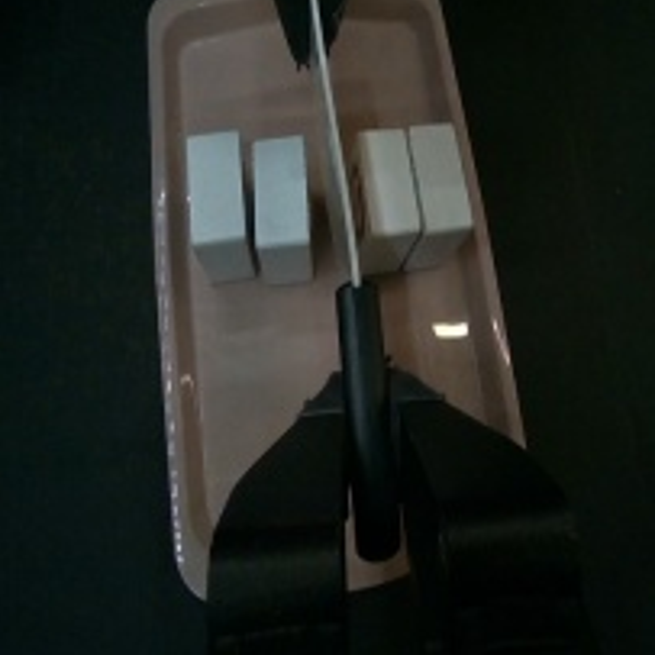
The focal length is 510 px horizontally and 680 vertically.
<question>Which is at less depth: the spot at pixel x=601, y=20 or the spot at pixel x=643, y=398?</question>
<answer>the spot at pixel x=643, y=398</answer>
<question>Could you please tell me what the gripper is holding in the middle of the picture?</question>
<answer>A knife with a black handle</answer>
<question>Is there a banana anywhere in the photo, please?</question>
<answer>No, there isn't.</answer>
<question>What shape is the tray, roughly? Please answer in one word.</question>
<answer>Rectangular</answer>
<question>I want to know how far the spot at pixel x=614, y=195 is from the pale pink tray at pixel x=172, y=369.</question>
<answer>0.21 meters</answer>
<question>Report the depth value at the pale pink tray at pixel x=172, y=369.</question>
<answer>0.21 meters</answer>
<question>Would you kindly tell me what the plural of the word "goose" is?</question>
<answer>The plural of "goose" is "geese".</answer>
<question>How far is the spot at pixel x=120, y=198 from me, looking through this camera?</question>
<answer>0.23 meters</answer>
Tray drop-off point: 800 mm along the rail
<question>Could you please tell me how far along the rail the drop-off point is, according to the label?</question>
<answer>800 mm</answer>
